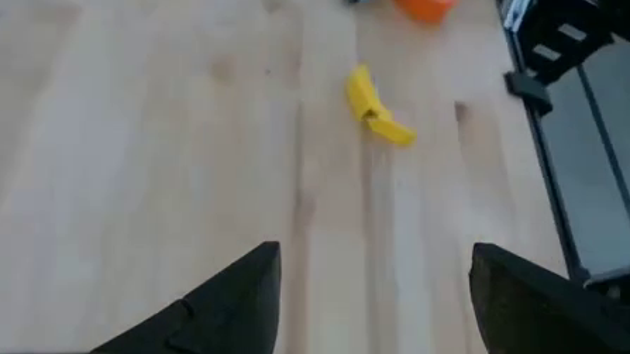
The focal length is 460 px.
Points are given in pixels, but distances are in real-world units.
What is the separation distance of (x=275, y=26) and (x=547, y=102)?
0.281 m

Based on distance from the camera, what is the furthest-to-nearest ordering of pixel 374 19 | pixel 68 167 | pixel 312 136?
pixel 374 19, pixel 312 136, pixel 68 167

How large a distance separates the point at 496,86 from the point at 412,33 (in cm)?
9.8

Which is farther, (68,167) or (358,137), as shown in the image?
(358,137)

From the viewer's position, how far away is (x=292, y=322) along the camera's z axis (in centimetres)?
23.7

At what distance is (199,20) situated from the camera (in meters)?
0.304

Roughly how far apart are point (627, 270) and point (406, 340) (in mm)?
174

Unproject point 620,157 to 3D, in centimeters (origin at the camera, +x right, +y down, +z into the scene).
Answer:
(153.2, -9.9, 221.8)

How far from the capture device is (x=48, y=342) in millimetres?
189

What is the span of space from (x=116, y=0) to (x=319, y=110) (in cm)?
14.3

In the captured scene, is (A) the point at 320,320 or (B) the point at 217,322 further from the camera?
(A) the point at 320,320

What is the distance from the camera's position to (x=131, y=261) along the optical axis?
8.55 inches

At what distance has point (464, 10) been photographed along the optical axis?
467mm

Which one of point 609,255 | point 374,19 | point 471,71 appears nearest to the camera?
point 374,19

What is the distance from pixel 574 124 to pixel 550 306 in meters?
2.437

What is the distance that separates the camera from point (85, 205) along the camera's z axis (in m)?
0.220

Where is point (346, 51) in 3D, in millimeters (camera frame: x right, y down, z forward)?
(24, -98, 355)

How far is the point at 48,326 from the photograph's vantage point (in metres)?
0.191

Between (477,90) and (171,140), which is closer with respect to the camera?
(171,140)

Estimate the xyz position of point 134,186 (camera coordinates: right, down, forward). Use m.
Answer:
(-0.091, 0.005, 0.234)

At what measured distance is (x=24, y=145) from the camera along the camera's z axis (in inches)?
8.67

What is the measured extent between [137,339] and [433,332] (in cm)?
23.9

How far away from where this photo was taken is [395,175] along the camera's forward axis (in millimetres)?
316
